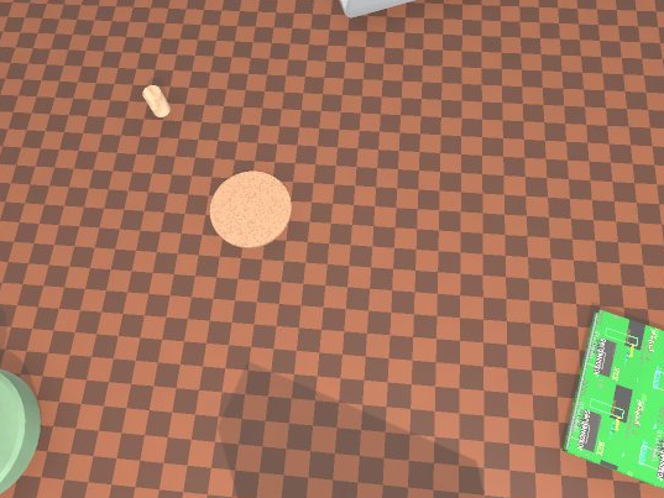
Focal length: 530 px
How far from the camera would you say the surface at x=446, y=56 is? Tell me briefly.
I'd estimate 65.8 centimeters.
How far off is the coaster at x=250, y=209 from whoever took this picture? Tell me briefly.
I'd say 59.9 centimeters.
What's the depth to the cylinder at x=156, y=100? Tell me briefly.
Its depth is about 61.4 centimeters.
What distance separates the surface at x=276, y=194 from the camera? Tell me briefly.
Around 60.4 centimeters.
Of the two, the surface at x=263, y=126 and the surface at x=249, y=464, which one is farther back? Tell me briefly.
That would be the surface at x=263, y=126.
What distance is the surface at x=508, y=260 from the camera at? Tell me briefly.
Looks like 57.6 centimeters.
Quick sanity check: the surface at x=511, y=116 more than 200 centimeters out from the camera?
no
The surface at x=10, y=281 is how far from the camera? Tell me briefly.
About 58.6 centimeters from the camera.
